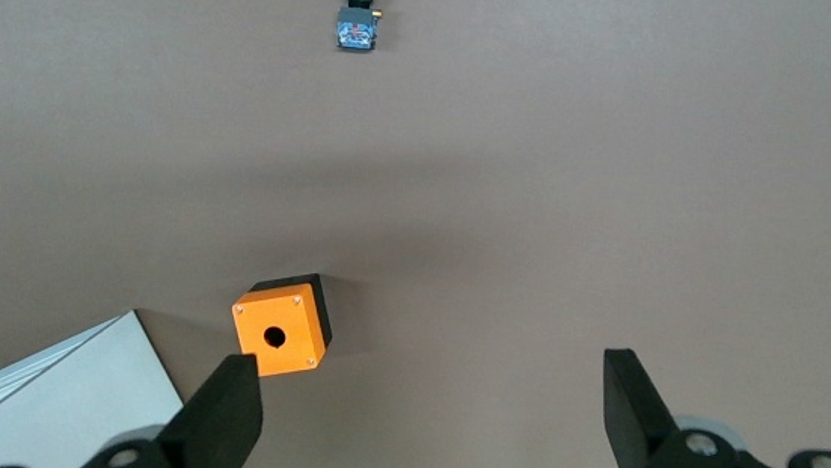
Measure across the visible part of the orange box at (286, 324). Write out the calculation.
True size ≈ 9.1 cm
Edges: (237, 333), (328, 318)
Apparent size = √((328 − 237)² + (333 − 318)²) = 92 px
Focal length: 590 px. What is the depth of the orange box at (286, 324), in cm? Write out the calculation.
Distance = focal length × true size / apparent size = 590 × 9.1 / 92 = 58.4 cm
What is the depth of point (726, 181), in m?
0.61
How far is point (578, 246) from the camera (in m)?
0.63
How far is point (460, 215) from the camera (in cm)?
62.4
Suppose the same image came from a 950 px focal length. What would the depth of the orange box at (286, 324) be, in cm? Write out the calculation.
Distance = focal length × true size / apparent size = 950 × 9.1 / 92 = 94.0 cm
